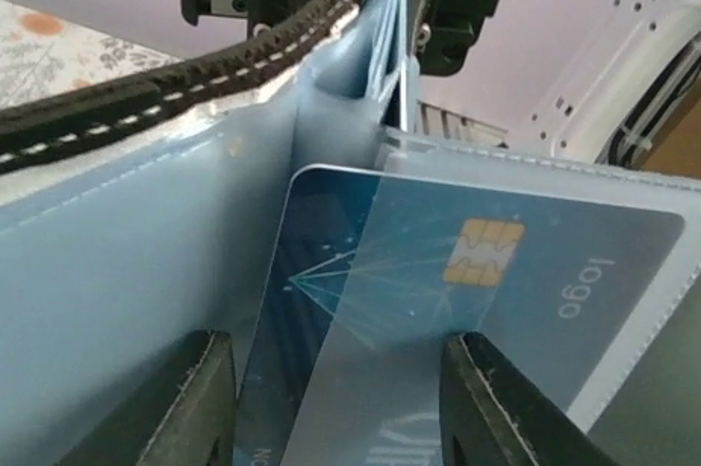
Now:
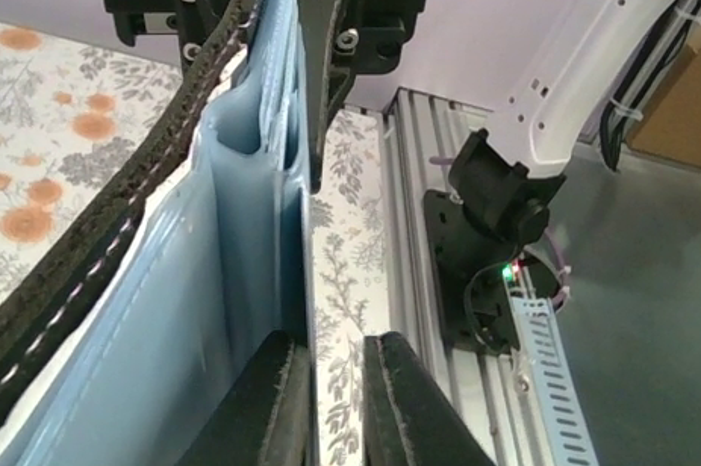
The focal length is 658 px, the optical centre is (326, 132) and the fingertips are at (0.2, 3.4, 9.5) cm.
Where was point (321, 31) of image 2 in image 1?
[417, 14]
